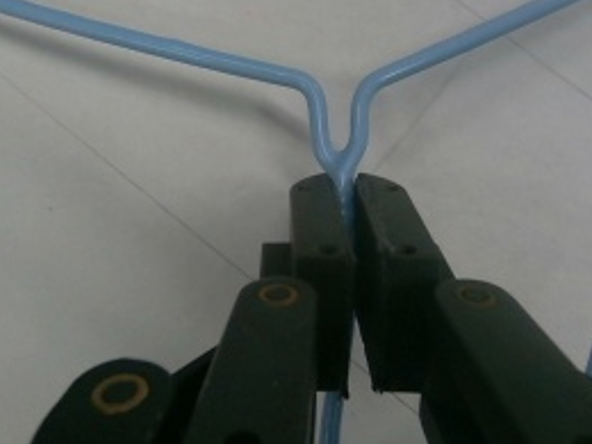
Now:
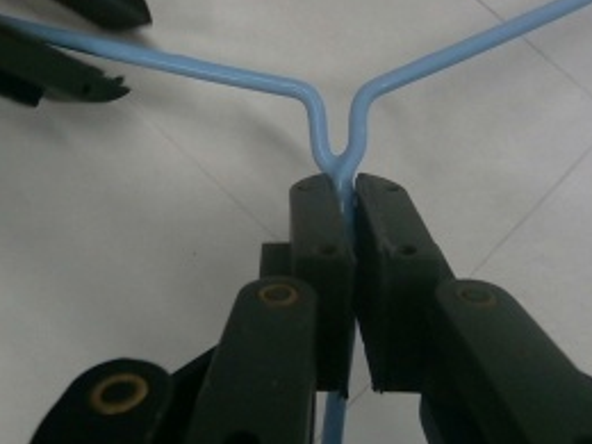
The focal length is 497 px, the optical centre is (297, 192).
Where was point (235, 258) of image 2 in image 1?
[94, 210]
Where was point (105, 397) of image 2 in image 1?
on the gripper
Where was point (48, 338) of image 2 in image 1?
out of view
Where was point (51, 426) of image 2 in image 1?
on the gripper
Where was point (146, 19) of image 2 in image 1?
moved
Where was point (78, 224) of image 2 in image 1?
out of view
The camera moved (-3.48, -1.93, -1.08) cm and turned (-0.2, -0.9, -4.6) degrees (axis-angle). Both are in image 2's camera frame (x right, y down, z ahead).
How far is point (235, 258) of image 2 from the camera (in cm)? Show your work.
In image 1: (94, 210)
Lens distortion: small
Corrected for the turn = (94, 210) rotated by (0.2, 0.9, 4.6) degrees = (102, 192)
Disparity in x = 102 - 235 = -133 px
Pixels from centre = 102 - 297 = -195 px
Depth = (focal length × move right - pixels from centre × move ahead) / disparity = (497 × (-3.48) - (-195) × (-1.08)) / (-133) = (-1729.56 - 210.6) / (-133) = -1940.16 / (-133) = 14.6 cm
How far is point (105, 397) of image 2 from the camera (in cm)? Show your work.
In image 1: it moves with the camera, so can't triangulate
Depth ≈ 5.4 cm
